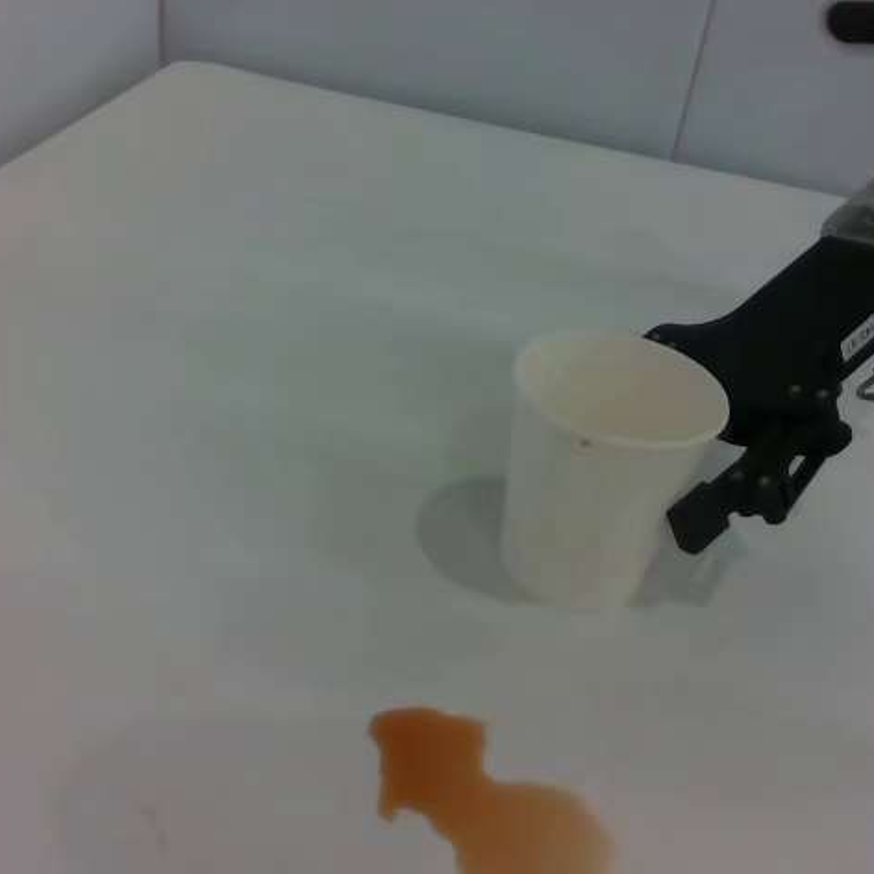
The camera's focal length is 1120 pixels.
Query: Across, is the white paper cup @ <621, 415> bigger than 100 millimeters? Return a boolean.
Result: False
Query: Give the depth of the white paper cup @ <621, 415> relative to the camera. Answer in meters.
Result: 0.404 meters.
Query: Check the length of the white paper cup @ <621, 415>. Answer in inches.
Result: 3.8 inches.
